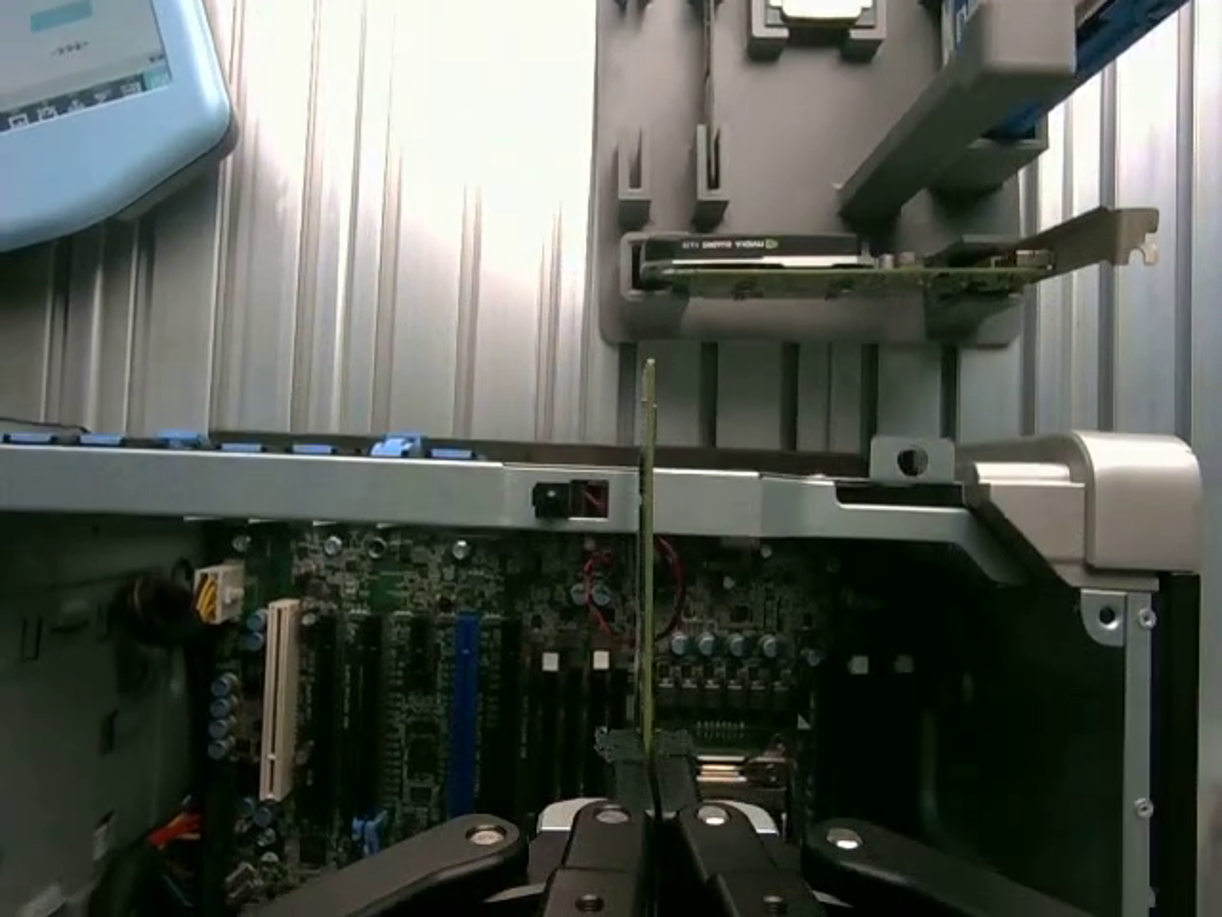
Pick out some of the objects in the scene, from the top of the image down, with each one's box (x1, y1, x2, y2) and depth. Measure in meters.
- gray plastic holder tray: [594, 0, 1064, 346]; 0.354 m
- computer motherboard: [208, 523, 838, 906]; 0.341 m

